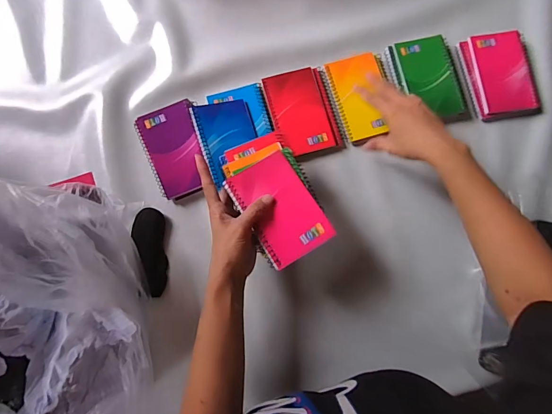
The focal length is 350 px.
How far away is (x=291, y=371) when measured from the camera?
0.488 m

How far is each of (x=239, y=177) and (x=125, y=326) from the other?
0.221 metres

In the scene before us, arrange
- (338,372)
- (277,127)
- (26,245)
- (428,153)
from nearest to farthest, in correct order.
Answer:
(26,245) → (428,153) → (338,372) → (277,127)

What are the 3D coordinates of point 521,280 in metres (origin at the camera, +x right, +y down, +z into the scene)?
(0.236, 0.070, 0.339)

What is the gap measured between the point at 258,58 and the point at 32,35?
341 millimetres

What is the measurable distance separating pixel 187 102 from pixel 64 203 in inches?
8.88

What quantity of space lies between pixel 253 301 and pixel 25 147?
15.89 inches

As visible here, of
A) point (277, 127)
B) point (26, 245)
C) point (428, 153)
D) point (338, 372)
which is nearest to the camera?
point (26, 245)

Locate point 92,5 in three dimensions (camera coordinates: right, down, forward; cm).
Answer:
(-28.4, -31.1, 54.6)

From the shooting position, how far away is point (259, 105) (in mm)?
539

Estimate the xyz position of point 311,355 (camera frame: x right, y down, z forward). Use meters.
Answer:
(0.049, 0.207, 0.491)

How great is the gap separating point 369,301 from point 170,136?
374 millimetres

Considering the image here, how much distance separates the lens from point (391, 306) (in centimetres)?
49.7

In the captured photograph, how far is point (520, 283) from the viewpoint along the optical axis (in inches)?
13.39

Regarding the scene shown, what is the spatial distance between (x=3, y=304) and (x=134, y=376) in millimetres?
165

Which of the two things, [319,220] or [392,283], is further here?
[392,283]

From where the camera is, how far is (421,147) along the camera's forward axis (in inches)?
16.56

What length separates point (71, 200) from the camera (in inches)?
16.05

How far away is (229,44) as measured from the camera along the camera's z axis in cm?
54.5

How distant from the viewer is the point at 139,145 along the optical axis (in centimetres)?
51.8

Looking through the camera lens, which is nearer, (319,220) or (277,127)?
(319,220)

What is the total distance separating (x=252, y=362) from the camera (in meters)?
0.487

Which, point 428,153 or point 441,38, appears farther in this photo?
point 441,38
